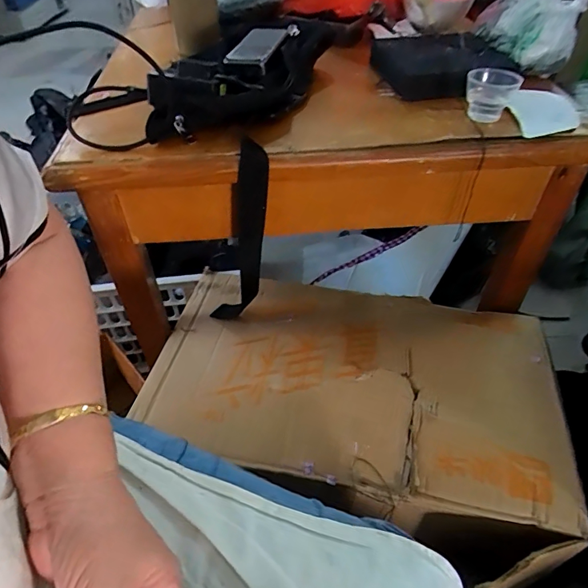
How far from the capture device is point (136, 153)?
0.46 metres

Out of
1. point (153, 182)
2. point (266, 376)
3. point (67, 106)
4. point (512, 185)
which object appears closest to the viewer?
point (153, 182)

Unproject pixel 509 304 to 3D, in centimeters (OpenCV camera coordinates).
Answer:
(35.5, 1.7, 72.3)

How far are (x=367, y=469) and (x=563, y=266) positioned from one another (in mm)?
877

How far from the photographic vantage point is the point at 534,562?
1.527 ft

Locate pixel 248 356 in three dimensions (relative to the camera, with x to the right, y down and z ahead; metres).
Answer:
(-0.064, 0.087, 0.609)

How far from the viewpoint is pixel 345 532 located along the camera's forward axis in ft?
1.07

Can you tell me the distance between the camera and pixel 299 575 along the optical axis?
0.30 metres

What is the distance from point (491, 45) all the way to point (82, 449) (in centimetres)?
67.1

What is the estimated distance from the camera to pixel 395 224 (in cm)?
56.3

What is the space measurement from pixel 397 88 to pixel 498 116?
132mm

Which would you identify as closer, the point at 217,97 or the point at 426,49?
the point at 217,97

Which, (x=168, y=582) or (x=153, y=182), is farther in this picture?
(x=153, y=182)

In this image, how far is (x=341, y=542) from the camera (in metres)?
0.32

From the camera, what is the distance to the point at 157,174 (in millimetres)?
450

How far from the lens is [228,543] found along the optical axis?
322 mm

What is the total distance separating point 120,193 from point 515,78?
0.46 meters

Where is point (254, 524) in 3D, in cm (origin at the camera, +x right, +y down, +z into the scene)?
(-3.0, 17.4, 33.2)

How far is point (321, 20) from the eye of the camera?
2.175ft

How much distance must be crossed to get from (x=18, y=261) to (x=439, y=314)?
0.57 meters

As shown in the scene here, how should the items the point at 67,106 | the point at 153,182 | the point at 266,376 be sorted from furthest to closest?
the point at 67,106
the point at 266,376
the point at 153,182

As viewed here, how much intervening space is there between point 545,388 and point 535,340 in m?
0.08

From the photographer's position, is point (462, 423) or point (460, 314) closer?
point (462, 423)
